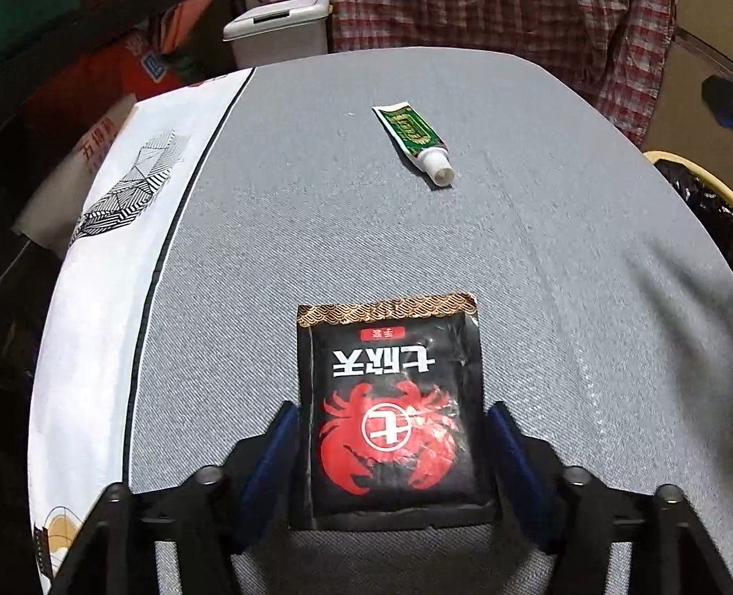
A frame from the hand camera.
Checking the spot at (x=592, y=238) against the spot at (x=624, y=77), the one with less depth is the spot at (x=592, y=238).
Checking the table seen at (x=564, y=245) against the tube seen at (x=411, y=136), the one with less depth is the table.
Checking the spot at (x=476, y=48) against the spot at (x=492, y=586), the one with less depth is the spot at (x=492, y=586).
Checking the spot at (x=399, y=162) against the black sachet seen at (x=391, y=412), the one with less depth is the black sachet seen at (x=391, y=412).
